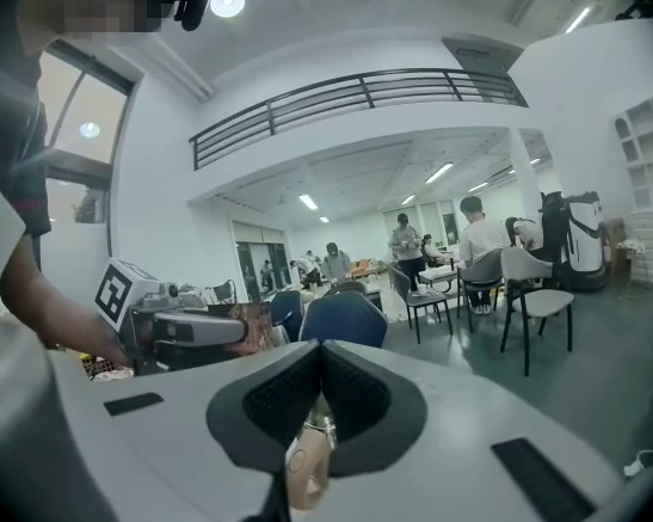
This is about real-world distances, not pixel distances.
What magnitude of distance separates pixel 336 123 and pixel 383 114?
721 millimetres

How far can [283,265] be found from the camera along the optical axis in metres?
5.98

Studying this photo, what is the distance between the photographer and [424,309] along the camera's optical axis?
2.42 meters

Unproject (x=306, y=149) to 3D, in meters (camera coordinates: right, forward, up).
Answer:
(-0.278, 2.237, 1.547)

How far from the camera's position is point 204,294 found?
2.00 m

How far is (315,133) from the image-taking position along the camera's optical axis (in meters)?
2.19

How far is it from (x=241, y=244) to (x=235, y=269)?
877 millimetres

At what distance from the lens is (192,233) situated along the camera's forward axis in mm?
2604

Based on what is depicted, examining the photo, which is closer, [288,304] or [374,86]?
[288,304]

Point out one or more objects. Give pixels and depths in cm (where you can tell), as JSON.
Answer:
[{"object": "wooden handle", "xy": [307, 471]}, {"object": "tea bag", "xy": [258, 323], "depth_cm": 20.1}]

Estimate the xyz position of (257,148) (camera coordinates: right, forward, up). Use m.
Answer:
(-1.031, 2.288, 1.667)

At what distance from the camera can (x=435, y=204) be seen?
6.02 metres

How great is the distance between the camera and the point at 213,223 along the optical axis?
10.203ft

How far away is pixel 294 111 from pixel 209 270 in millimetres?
3103

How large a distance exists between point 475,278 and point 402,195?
16.273 ft

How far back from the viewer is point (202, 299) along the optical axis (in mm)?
1923

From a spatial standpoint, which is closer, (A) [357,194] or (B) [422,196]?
(A) [357,194]
